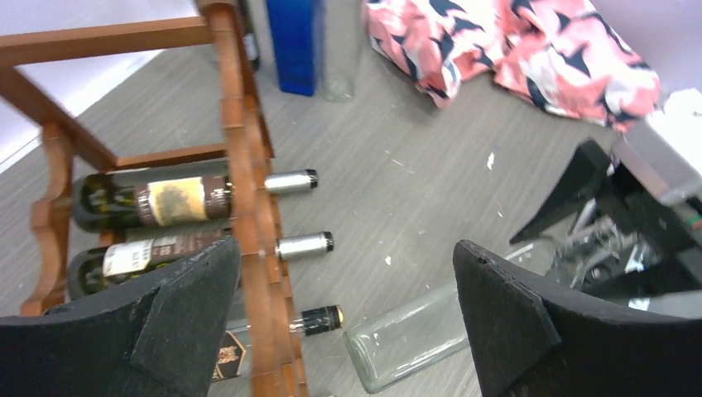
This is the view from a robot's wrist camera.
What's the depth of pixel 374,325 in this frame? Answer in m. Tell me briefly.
Depth: 0.290 m.

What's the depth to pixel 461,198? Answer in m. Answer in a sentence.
I'd estimate 0.535 m.

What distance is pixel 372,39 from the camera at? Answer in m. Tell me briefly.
Around 0.622 m.

